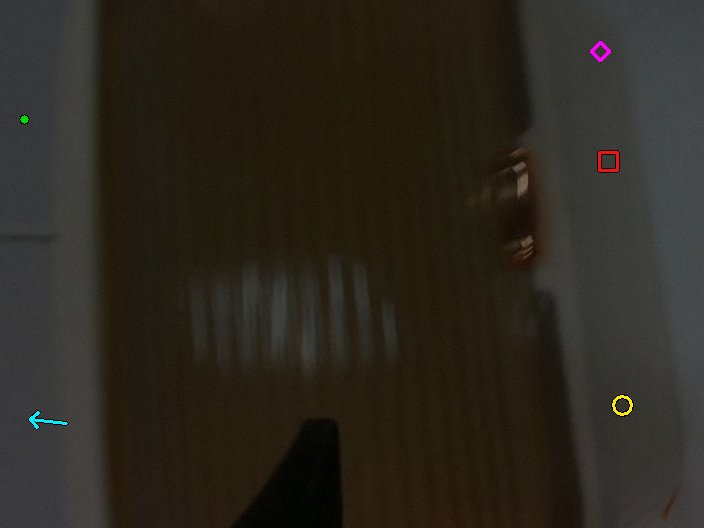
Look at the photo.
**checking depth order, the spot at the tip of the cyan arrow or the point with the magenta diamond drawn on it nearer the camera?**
the point with the magenta diamond drawn on it

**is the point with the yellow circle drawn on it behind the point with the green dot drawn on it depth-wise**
no

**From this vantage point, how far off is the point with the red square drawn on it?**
approx. 36.2 centimeters

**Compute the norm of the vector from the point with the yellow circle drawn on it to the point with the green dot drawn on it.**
approx. 42.3 centimeters

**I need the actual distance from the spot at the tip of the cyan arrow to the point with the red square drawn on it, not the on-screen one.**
approx. 42.7 centimeters

